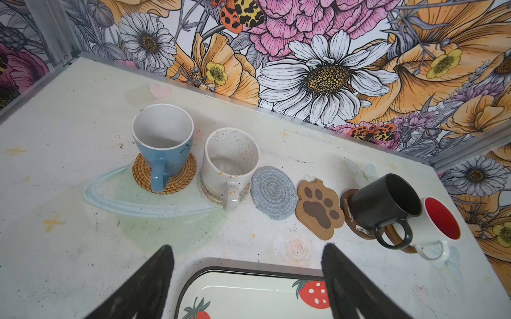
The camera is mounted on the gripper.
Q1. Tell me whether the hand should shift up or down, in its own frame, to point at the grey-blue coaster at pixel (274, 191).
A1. down

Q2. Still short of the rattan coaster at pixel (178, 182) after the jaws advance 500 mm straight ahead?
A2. no

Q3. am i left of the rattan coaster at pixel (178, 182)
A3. no

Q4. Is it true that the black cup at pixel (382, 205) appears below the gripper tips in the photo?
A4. no

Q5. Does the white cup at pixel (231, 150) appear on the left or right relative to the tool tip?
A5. left

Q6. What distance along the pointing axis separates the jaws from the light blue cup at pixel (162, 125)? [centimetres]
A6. 22.9 cm

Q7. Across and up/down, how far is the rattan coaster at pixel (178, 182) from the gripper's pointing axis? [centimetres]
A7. 12.6 cm left, 10.4 cm down

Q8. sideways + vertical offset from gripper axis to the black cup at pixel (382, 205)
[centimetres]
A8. 25.9 cm right, 14.9 cm down

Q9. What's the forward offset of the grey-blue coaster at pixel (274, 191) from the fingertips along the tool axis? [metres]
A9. 0.245 m

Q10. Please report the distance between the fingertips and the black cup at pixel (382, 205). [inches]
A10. 14.1 in

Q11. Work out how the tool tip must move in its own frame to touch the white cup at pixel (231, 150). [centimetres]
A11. 3.0 cm left, 6.4 cm down, 25.6 cm forward

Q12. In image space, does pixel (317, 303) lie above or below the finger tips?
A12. below

